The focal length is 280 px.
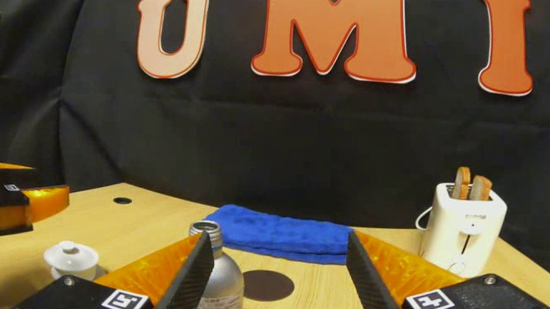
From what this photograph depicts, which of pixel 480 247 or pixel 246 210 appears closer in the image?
pixel 480 247

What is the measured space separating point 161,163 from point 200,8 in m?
0.435

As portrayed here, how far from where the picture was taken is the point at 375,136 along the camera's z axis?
461mm

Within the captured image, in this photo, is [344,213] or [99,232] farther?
[344,213]

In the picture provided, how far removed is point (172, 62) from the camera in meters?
0.553

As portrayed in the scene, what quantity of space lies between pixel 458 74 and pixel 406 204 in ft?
0.974

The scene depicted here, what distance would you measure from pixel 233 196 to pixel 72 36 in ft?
2.693

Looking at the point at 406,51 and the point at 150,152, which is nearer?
the point at 406,51

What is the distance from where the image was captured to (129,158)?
0.657 meters

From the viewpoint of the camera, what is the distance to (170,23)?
54.7cm

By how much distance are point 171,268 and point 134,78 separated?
2.127 feet

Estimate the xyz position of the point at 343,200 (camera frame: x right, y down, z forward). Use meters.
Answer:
(0.133, 0.105, 0.513)

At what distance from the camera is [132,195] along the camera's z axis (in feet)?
1.993

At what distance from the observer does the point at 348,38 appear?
42.7 cm

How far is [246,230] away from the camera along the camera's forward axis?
0.444 meters

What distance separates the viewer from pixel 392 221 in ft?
1.641

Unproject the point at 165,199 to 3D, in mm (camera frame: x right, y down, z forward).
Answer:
(-270, 132, 617)

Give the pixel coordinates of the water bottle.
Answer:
(217, 290)
